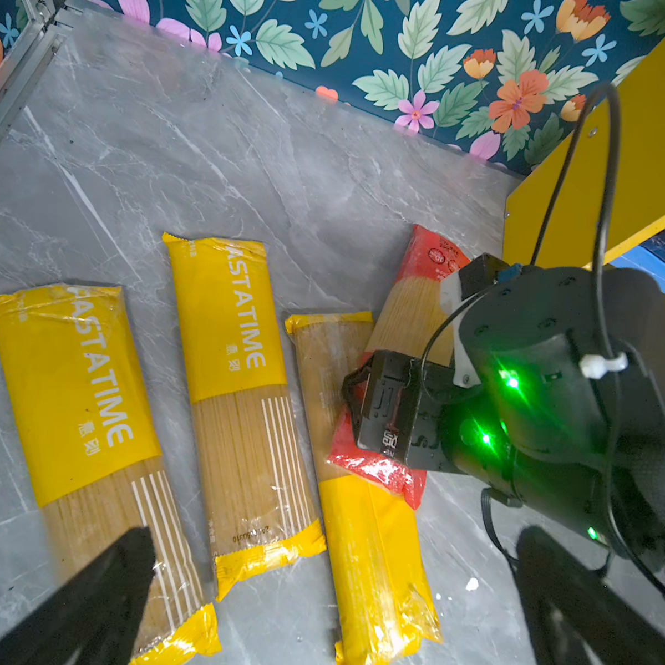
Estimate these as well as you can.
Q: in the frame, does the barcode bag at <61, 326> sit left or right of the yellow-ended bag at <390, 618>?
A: Left
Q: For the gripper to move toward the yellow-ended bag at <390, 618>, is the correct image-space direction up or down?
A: Down
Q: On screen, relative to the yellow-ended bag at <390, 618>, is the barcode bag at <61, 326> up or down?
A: Up
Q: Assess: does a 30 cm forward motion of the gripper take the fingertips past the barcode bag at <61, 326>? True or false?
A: True
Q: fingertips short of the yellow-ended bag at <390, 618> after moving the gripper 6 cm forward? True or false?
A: True
